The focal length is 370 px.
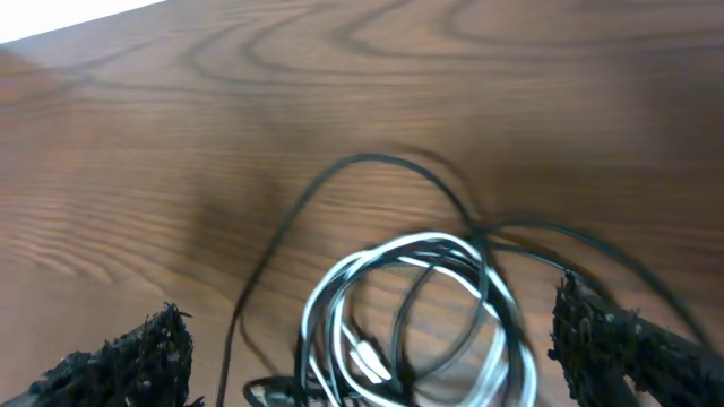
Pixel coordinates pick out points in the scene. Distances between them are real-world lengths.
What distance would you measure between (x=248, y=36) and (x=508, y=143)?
285mm

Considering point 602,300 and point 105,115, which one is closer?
point 602,300

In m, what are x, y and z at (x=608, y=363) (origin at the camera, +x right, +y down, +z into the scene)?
(0.051, 0.033, 0.074)

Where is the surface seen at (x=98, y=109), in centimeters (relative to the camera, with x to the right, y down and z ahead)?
(-32.1, -11.4, 44.9)

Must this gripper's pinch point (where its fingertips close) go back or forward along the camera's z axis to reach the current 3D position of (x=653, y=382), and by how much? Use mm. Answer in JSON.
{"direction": "back", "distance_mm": 32}

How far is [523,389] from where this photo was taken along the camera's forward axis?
7.85 inches

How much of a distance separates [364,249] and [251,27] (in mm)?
272

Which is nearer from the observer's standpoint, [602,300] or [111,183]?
[602,300]

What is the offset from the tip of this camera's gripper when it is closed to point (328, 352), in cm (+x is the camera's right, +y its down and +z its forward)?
(-2.0, 6.5, 14.8)

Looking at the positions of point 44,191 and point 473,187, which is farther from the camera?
point 44,191

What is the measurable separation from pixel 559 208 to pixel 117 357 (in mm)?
225

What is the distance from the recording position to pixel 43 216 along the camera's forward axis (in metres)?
0.428

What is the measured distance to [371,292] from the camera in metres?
0.249

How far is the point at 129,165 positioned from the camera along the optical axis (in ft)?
1.286

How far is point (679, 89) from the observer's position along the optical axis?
21.2 centimetres

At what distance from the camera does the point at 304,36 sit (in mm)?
345

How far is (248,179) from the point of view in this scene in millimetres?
320

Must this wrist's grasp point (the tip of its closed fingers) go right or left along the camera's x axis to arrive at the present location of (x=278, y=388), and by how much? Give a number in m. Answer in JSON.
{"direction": "left", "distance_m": 0.055}

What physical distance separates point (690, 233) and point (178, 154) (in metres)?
0.402

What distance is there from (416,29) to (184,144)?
9.70 inches

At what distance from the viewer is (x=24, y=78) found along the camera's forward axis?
0.555 m

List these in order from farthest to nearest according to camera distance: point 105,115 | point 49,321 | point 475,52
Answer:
1. point 105,115
2. point 49,321
3. point 475,52

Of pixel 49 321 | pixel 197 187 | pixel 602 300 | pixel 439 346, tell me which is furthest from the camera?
pixel 49 321

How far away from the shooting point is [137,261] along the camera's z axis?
1.131 feet

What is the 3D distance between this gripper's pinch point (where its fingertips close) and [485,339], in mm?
148

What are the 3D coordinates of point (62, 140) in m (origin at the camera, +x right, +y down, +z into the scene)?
(-0.375, -0.077, 0.460)

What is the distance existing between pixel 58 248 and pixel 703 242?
0.552 m
